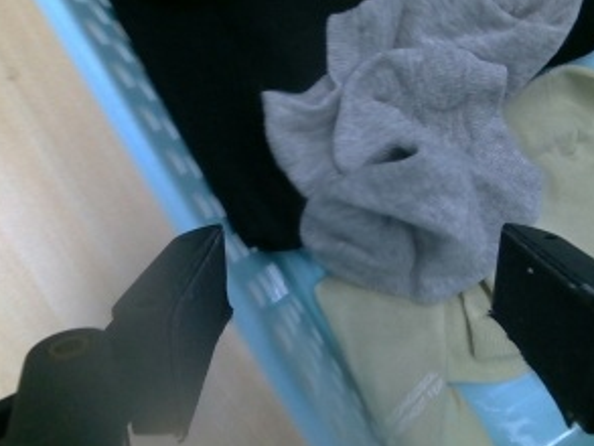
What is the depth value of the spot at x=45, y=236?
205 mm

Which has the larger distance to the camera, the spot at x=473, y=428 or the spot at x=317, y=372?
the spot at x=473, y=428

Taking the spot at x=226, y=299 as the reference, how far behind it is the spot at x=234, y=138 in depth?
69 mm

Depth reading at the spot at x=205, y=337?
82 mm

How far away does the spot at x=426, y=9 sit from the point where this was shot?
169 mm

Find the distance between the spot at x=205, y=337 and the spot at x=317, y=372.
72 mm

